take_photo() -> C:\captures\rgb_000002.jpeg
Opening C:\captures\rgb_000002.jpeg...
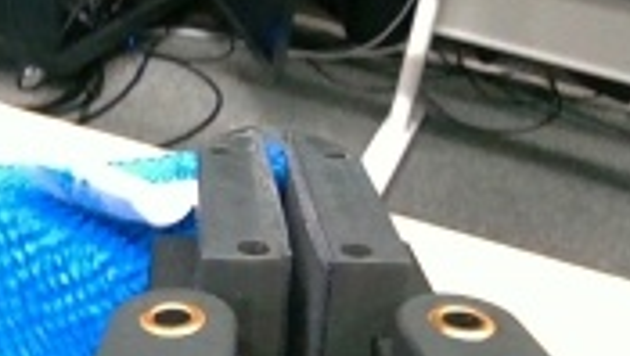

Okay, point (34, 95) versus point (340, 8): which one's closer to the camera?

point (34, 95)

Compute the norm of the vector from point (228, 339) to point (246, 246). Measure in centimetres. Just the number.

1.6

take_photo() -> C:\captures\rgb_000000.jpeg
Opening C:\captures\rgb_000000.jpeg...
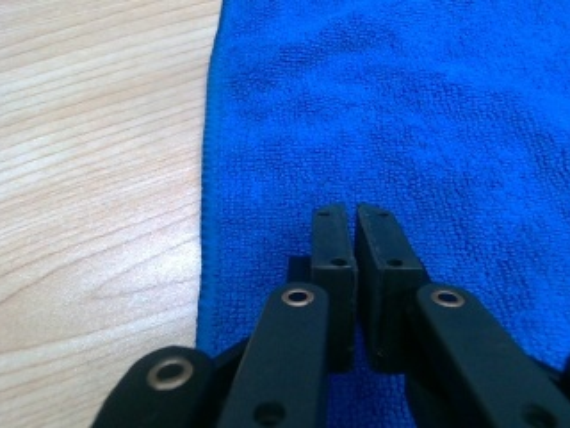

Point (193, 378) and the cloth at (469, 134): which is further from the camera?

cloth at (469, 134)

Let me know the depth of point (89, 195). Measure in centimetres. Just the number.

13.6

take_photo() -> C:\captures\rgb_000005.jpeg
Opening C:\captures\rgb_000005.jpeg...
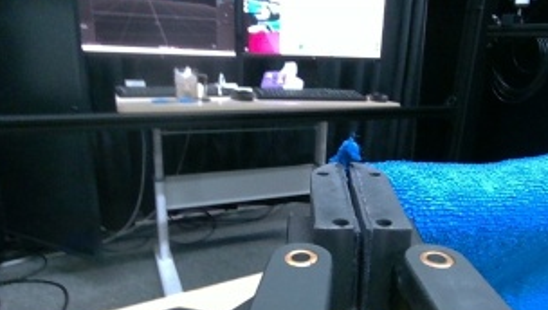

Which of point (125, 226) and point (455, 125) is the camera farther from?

point (125, 226)

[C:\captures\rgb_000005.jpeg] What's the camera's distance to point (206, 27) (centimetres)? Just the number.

158.2

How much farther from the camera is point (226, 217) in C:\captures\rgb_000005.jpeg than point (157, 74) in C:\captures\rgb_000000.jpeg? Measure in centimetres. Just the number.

201.0

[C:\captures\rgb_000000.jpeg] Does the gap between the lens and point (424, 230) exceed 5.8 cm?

yes

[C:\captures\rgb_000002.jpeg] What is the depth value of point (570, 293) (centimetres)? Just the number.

34.4

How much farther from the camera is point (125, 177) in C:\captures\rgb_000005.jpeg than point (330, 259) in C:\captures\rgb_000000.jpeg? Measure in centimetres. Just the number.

184.9

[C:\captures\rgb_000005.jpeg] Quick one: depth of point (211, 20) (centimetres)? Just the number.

158.7

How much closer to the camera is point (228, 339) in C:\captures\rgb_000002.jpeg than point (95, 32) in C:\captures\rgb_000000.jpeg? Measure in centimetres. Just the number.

10.6

